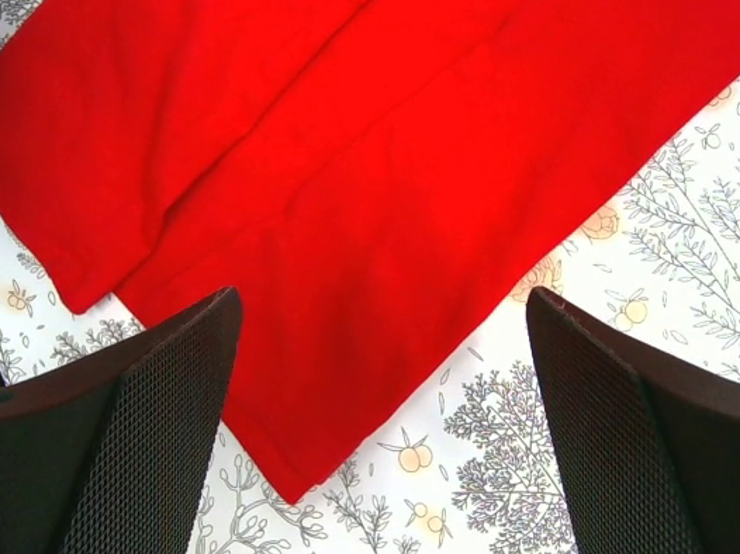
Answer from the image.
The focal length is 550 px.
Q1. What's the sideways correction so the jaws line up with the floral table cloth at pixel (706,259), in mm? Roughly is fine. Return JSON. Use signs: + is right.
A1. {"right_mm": 144}

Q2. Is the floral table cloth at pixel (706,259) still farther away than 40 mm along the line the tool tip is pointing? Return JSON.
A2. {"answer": true}

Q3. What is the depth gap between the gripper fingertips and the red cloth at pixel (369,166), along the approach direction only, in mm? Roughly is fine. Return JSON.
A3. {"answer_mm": 102}

